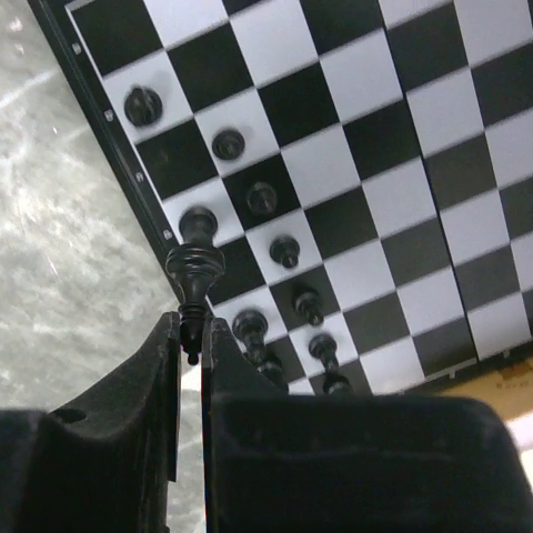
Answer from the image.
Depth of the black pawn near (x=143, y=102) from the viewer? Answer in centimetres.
21.5 centimetres
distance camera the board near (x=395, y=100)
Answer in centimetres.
22.9 centimetres
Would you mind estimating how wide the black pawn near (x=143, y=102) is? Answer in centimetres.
1.7 centimetres
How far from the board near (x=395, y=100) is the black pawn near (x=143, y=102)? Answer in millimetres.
119 millimetres
